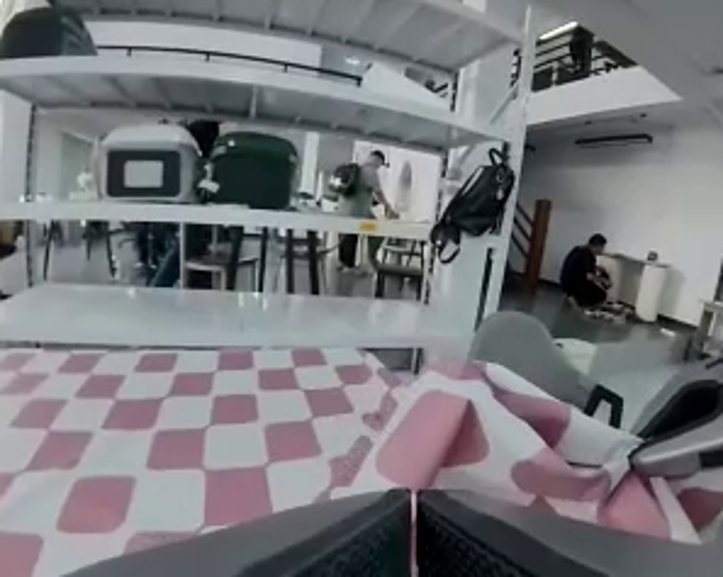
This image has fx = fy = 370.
Query: depth from camera for the tablecloth at pixel 115,471
Answer in cm.
Result: 35 cm.
Query: What distance is the spot at pixel 636,327 from the camera at (cm)?
Result: 334 cm.
Query: Distance from camera to the spot at pixel 680,186 minus distance to the spot at pixel 436,295: what is it (cm)?
Result: 149 cm.
Query: I'd like the distance from the camera to the spot at pixel 118,213. Answer in cm.
Result: 101 cm.
Query: Quick one: the spot at pixel 130,15 or the spot at pixel 429,354, which is farther out from the camera?
Result: The spot at pixel 429,354.
Query: Tell me if the spot at pixel 281,20 is nearer to the camera than 300 cm.
Result: Yes.
